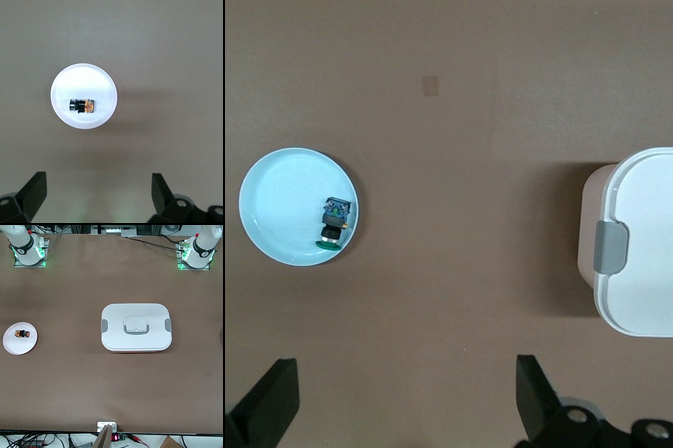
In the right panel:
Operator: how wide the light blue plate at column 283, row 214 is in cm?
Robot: 18.6
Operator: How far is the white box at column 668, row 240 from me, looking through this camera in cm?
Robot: 44.1
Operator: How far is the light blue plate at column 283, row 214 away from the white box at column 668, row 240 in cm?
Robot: 54.7
